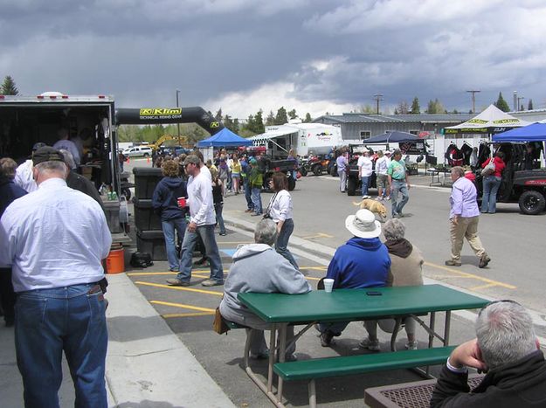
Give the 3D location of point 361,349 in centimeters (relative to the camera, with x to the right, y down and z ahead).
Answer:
(87, 144, 546)

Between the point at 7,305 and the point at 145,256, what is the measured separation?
3365 mm

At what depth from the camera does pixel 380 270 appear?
5.06 meters

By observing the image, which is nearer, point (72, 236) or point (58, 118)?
point (72, 236)

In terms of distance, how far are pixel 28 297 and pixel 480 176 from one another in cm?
1556

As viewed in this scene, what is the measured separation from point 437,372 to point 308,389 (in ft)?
5.08

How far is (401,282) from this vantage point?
5336 millimetres

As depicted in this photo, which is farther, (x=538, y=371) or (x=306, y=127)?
(x=306, y=127)

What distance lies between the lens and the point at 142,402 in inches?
167

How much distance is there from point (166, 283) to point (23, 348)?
506 cm

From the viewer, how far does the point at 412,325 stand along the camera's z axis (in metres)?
5.23

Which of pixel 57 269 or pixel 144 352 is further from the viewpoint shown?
pixel 144 352

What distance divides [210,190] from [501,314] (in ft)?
18.4

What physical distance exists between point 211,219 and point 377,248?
10.4ft

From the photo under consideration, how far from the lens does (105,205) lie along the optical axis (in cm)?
902

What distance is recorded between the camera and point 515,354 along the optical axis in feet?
7.70

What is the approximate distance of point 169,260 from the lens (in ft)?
29.0

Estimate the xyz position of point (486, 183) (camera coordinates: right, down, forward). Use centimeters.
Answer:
(610, -57, 1587)

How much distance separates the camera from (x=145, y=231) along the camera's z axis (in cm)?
958

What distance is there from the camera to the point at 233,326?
15.5 ft

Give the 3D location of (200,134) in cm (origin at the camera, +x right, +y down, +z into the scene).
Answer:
(-1039, -989, 7944)

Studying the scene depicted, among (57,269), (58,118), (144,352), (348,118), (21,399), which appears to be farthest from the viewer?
(348,118)

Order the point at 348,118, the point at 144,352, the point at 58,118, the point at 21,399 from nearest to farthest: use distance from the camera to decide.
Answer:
1. the point at 21,399
2. the point at 144,352
3. the point at 58,118
4. the point at 348,118
